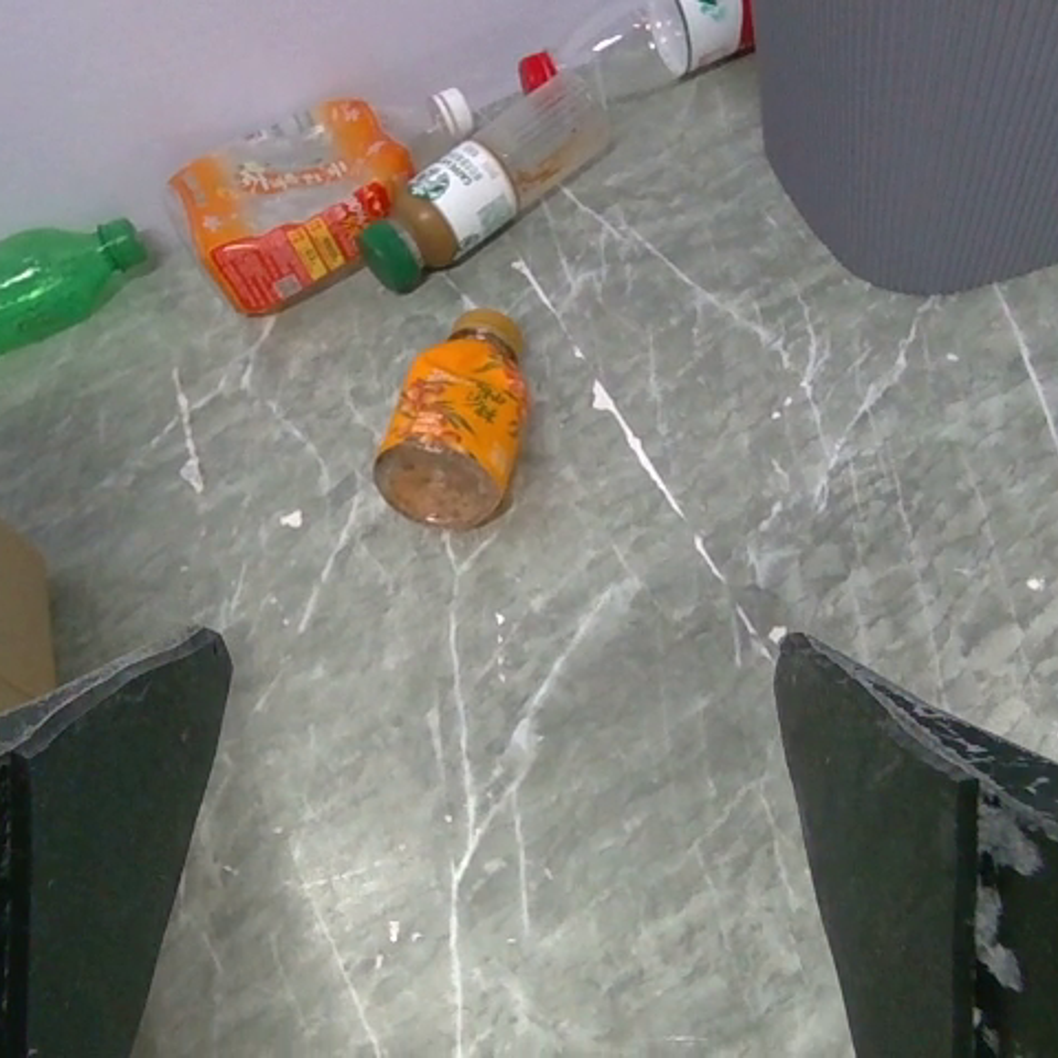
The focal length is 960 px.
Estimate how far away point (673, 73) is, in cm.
63.1
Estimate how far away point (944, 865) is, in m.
0.087
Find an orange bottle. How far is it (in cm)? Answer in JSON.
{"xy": [452, 439], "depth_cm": 43.7}
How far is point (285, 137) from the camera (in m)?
0.618
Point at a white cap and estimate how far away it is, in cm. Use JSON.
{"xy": [452, 104], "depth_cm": 60.2}
